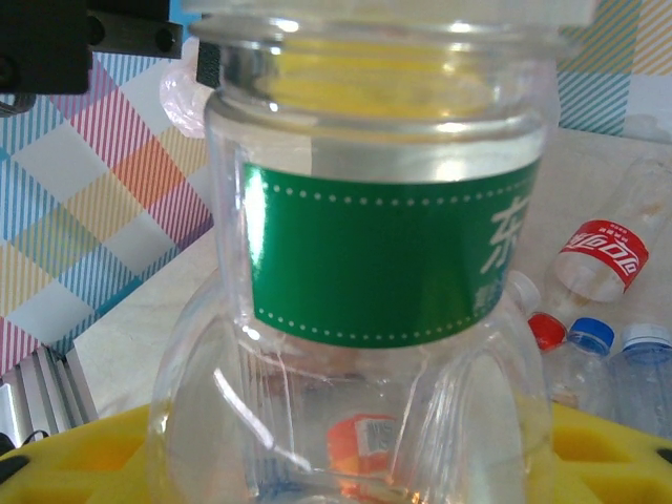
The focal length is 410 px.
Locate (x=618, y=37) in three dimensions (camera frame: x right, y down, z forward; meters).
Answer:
(0.323, -0.243, 0.459)

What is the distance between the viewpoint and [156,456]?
0.207 ft

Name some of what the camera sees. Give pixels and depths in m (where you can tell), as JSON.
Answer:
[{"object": "red-labelled bottle", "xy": [601, 251], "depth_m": 0.354}, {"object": "clear green-labelled bottle", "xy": [387, 263]}]

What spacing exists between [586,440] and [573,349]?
31.6cm

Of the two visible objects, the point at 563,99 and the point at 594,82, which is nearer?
the point at 594,82

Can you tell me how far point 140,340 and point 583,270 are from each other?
0.557m

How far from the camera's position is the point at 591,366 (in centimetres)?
34.0

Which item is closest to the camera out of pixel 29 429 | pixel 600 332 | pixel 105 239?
pixel 600 332

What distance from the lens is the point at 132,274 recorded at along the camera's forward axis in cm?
72.5

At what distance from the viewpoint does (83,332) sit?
0.697 metres

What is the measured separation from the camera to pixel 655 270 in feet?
1.270

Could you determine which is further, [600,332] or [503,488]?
[600,332]

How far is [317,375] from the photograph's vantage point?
0.094 meters

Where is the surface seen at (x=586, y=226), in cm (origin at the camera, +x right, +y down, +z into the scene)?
(23.8, -2.5, 38.1)

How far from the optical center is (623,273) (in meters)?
0.350

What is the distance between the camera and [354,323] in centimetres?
8.8

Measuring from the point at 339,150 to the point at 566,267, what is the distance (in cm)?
37.8
